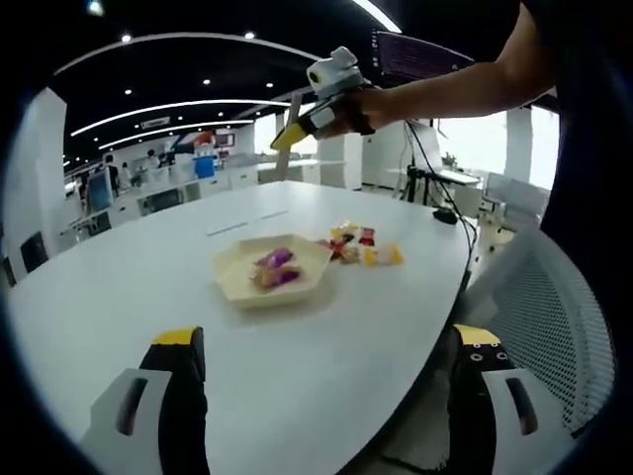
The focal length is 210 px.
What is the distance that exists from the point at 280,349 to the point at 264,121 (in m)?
6.46

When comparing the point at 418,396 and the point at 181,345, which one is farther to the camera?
the point at 418,396

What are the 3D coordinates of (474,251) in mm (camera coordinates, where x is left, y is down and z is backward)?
(-401, 30, -461)

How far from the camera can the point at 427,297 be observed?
0.992ft

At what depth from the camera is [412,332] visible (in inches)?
9.38

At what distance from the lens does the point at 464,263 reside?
0.39m

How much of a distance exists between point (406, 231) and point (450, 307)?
0.32 m

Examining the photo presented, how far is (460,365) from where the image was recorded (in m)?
0.07

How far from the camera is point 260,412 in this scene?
0.468ft

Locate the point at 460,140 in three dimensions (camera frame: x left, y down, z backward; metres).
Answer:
(-2.791, -2.078, -3.298)

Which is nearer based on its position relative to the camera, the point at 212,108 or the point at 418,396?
the point at 418,396

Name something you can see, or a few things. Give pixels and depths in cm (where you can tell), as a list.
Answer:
- cream hexagonal dish (237, 280): 33.6 cm
- grey mesh chair (553, 317)

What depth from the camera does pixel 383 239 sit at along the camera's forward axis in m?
0.51

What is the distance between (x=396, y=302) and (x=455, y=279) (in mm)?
149

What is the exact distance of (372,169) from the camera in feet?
16.57

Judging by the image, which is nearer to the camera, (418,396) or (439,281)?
(418,396)

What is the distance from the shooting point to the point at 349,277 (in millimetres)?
363

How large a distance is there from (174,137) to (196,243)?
7.27 meters
